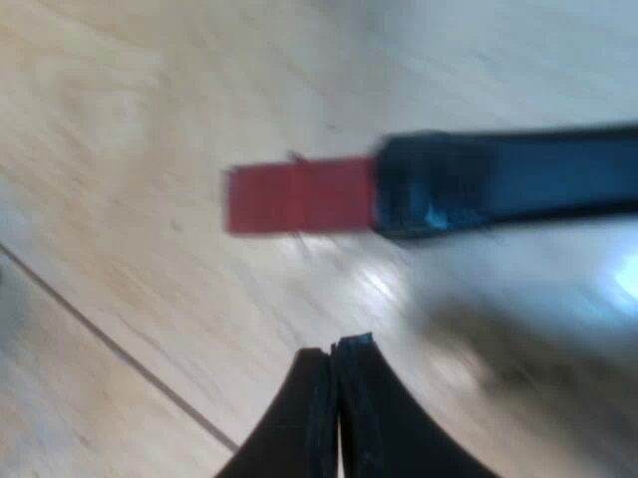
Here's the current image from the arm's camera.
- measured depth of point (143, 254): 0.226 m.
- measured depth of point (468, 394): 0.160 m.
- measured depth of point (383, 343): 0.173 m.
- measured depth of point (566, 32): 0.145 m.
- measured depth of point (460, 255): 0.160 m.
- measured depth of point (509, 437): 0.154 m.
- d(point (566, 32), point (226, 165)): 0.110 m.
